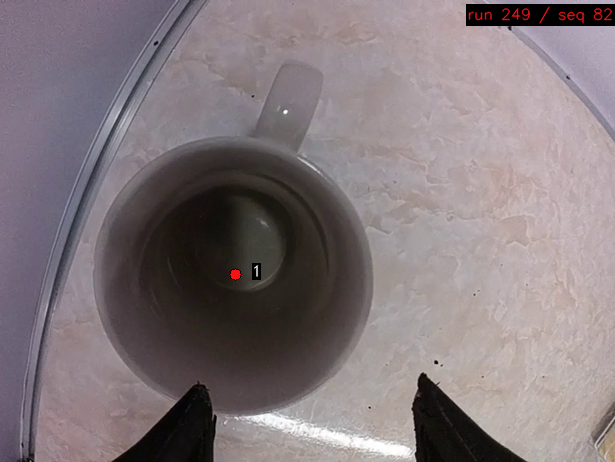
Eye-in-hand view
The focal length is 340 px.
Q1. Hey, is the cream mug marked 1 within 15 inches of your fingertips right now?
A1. yes

